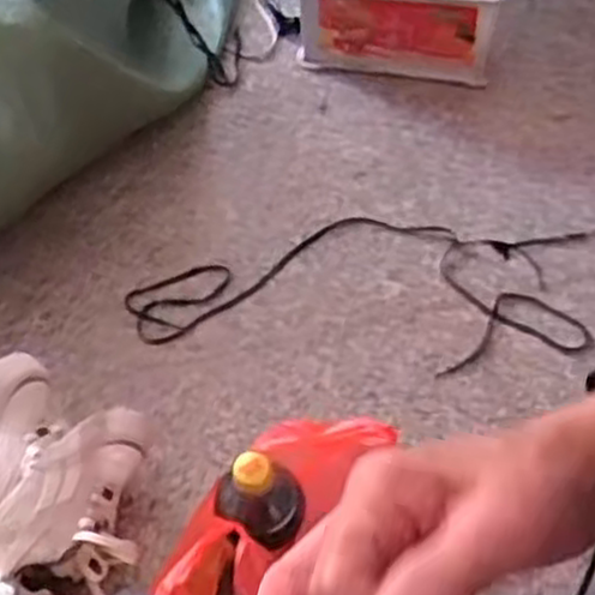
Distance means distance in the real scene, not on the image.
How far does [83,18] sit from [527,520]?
3.078 ft

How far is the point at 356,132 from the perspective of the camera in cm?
122.2

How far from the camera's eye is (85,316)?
1078 mm

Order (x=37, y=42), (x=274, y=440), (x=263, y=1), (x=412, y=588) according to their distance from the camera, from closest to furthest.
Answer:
(x=412, y=588)
(x=274, y=440)
(x=37, y=42)
(x=263, y=1)

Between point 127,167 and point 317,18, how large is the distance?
1.088 ft

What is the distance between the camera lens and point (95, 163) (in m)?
1.17

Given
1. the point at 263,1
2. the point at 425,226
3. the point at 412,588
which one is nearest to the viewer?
the point at 412,588

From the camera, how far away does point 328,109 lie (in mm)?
1241

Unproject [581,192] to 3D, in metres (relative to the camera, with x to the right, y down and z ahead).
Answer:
(0.359, -0.134, 1.158)

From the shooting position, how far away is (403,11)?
1.18 metres

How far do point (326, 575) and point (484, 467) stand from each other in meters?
0.07

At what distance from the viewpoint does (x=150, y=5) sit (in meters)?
1.33

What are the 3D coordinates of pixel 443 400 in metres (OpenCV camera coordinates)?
(0.158, 0.112, 0.991)

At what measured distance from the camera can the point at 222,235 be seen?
112.6cm

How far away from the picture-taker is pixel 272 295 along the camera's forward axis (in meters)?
1.07

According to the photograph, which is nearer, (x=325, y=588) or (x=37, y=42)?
(x=325, y=588)

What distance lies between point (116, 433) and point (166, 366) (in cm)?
15.5

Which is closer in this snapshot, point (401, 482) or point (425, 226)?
point (401, 482)

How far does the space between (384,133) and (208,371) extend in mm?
429

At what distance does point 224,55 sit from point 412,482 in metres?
1.09

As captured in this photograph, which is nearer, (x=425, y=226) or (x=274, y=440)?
(x=274, y=440)

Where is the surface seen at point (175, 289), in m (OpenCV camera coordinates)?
(-0.150, -0.010, 1.079)

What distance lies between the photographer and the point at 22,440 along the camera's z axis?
0.84 m
